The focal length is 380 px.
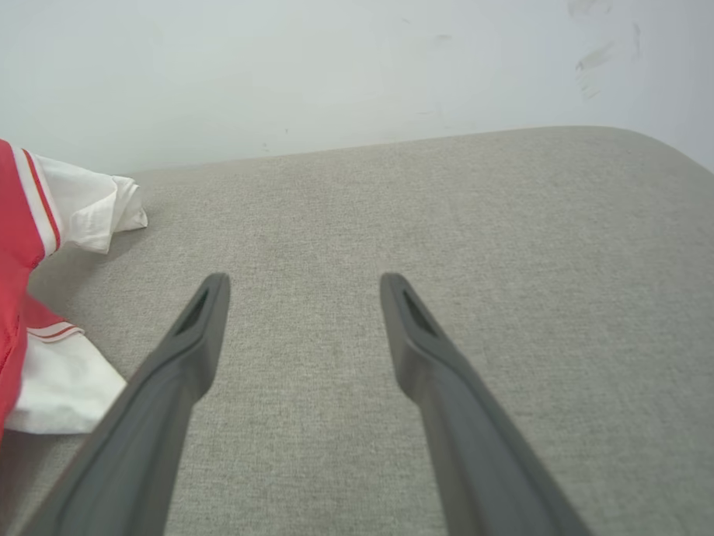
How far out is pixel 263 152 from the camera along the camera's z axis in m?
0.600

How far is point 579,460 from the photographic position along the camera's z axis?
7.21 inches

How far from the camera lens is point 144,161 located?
59.3 cm

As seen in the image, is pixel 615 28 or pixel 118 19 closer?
pixel 118 19

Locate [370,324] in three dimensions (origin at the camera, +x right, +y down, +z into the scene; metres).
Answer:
(0.007, 0.034, 0.234)

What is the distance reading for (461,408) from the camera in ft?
0.240

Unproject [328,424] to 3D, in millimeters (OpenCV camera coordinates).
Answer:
(-15, 79, 193)

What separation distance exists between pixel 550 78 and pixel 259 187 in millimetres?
456

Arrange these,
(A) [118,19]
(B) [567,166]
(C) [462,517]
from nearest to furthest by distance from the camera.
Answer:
(C) [462,517] → (B) [567,166] → (A) [118,19]

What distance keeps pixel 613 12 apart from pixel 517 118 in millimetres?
163

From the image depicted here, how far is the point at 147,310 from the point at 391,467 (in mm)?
186

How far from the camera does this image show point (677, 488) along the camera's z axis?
0.573 ft

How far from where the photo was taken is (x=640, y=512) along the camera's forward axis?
169 mm

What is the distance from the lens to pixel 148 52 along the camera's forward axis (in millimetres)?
490

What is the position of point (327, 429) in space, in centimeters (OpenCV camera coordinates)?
(-1.5, 8.1, 19.1)

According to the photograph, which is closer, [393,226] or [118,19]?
[393,226]

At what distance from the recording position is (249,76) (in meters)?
0.525

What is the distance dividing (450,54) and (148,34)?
16.39 inches

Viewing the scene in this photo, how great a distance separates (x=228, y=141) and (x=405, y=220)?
40.5 cm

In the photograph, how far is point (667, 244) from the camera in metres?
0.286

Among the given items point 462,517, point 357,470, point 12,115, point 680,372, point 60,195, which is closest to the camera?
point 462,517

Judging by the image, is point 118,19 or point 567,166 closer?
point 567,166

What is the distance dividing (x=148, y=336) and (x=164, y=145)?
463 mm
